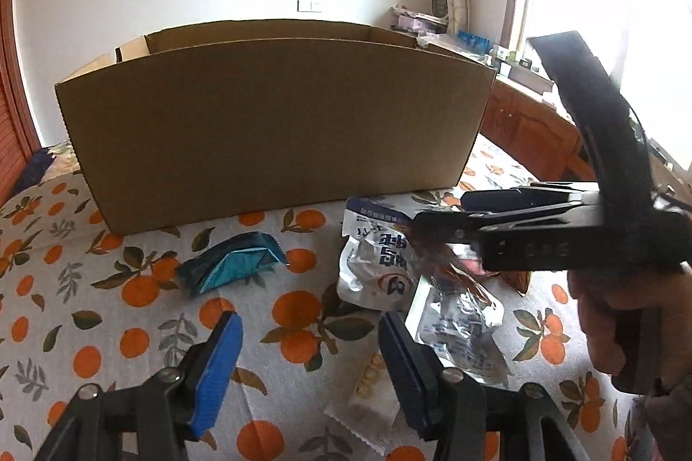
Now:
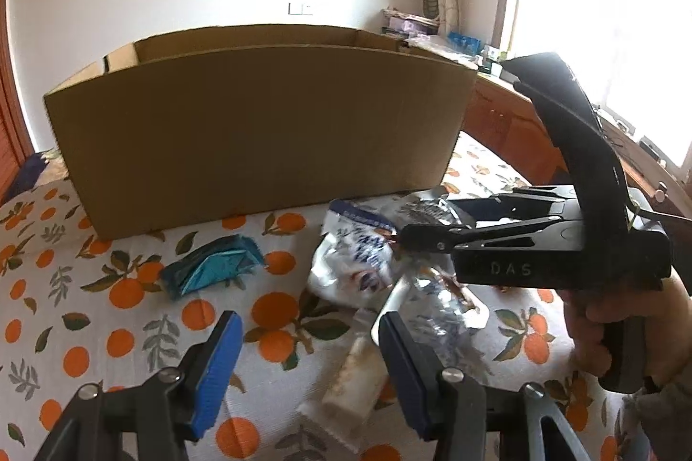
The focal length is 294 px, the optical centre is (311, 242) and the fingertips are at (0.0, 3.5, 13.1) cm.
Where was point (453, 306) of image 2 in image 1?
[473, 306]
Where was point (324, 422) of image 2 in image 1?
[351, 424]
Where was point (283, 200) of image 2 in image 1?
[300, 197]
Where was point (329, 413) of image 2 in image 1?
[356, 415]
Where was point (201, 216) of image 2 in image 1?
[217, 212]
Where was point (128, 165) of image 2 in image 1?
[143, 158]
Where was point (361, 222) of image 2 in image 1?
[379, 219]
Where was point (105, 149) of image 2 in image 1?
[119, 140]
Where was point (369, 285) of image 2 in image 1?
[396, 288]
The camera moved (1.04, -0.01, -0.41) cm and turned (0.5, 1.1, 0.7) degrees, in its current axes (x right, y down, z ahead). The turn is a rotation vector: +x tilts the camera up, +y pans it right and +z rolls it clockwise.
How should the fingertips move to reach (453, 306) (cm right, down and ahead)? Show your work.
In image 1: (473, 306)
Lens distortion: too large to triangulate
Depth by eye ≈ 15.1 cm
Right of the camera ≈ 8.0 cm
Down from the camera ≈ 3.6 cm
From the fingertips = (right, down, depth) - fingertips = (8.0, 3.6, 15.1) - (0.0, 3.5, 13.1) = (8.0, 0.1, 2.0) cm
Would closing now pinch that exact spot? no
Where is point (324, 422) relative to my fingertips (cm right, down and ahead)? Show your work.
In image 1: (351, 424)
Lens distortion: too large to triangulate
Depth by eye ≈ 12.3 cm
Right of the camera ≈ 0.6 cm
Down from the camera ≈ 8.7 cm
From the fingertips = (right, down, depth) - fingertips = (0.6, 8.7, 12.3) - (0.0, 3.5, 13.1) = (0.6, 5.2, -0.8) cm
Would closing now pinch that exact spot? no
